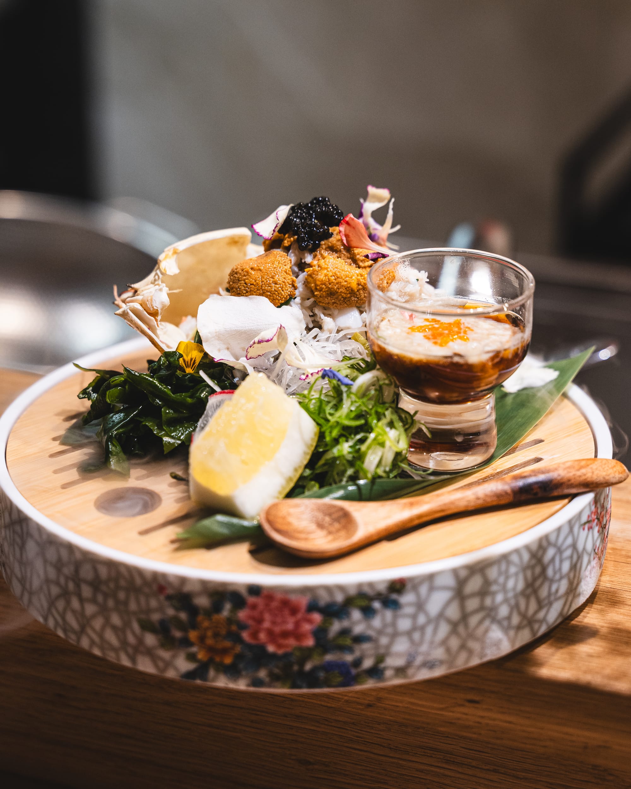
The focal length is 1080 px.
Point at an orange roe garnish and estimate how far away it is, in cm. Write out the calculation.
Location: (442, 330)
Edges: (408, 329), (470, 332)
Size in the image = √((470 − 408)² + (332 − 329)²) = 62 px
Actual size ≈ 2.2 cm
Distance = focal length × actual size / size in the image = 1080 × 2.2 / 62 = 38.3 cm
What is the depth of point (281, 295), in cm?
41.1
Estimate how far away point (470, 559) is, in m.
0.328
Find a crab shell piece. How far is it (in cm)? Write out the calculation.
Location: (201, 268)
Edges: (160, 318), (246, 227)
Size in the image = √((246 − 160)² + (318 − 227)²) = 125 px
Actual size ≈ 5.2 cm
Distance = focal length × actual size / size in the image = 1080 × 5.2 / 125 = 44.9 cm
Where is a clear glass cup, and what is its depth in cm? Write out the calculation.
Location: (450, 345)
Edges: (448, 248), (451, 469)
Size in the image = √((451 − 448)² + (469 − 248)²) = 221 px
Actual size ≈ 7.8 cm
Distance = focal length × actual size / size in the image = 1080 × 7.8 / 221 = 38.1 cm
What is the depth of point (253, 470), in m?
0.347
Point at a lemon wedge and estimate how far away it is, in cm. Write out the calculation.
Location: (251, 450)
Edges: (210, 507), (288, 398)
Size in the image = √((288 − 210)² + (507 − 398)²) = 134 px
Actual size ≈ 4.3 cm
Distance = focal length × actual size / size in the image = 1080 × 4.3 / 134 = 34.7 cm
